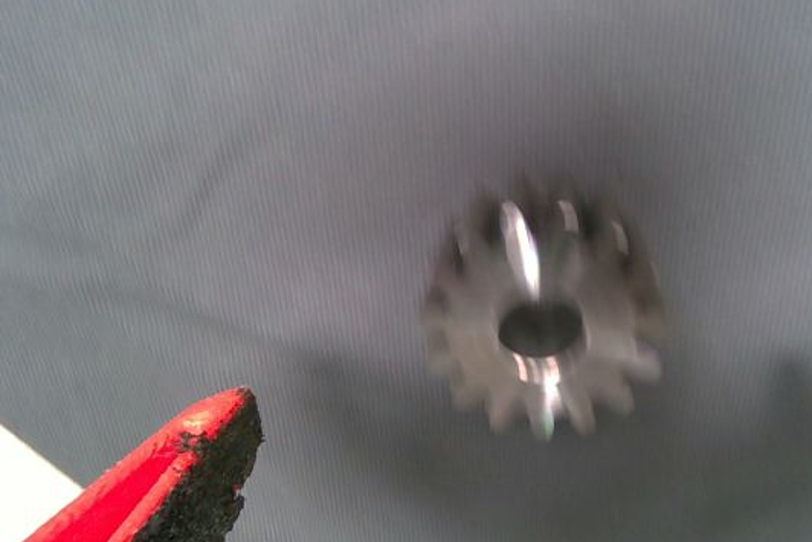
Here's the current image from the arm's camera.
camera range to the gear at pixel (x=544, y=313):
10.1 centimetres
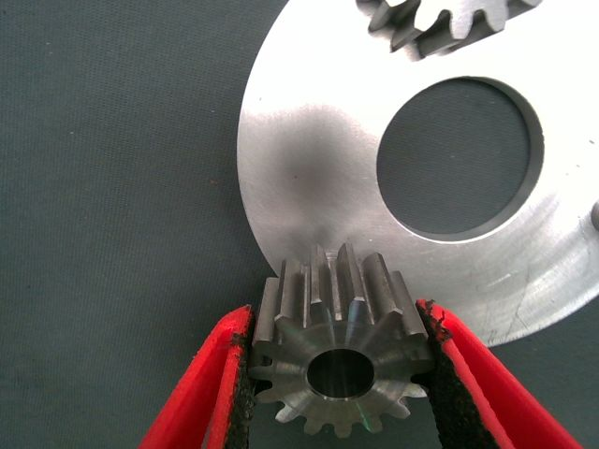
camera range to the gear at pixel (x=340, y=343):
7.7 centimetres
